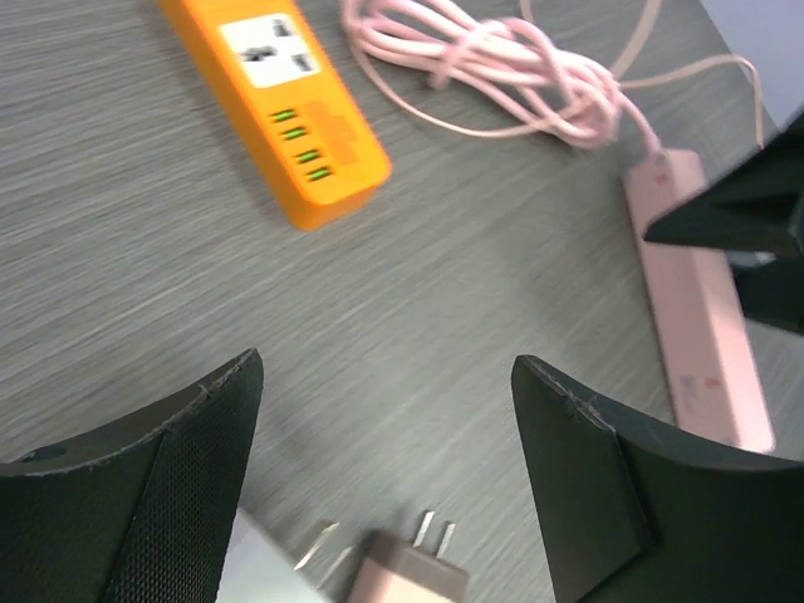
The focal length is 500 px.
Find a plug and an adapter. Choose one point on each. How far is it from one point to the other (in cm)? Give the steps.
Plug: pixel (397, 572), depth ≈ 19.9 cm
Adapter: pixel (310, 143), depth ≈ 22.6 cm
Offset in the image plane ≈ 18.7 cm
Depth offset = 22.6 - 19.9 = 2.7 cm
Straight-line distance = √(offset in the image plane² + depth offset²) = √(18.7² + 2.7²) = 18.9 cm
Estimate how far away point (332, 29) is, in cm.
28.5
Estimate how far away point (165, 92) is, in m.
0.235
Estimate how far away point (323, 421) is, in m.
0.228
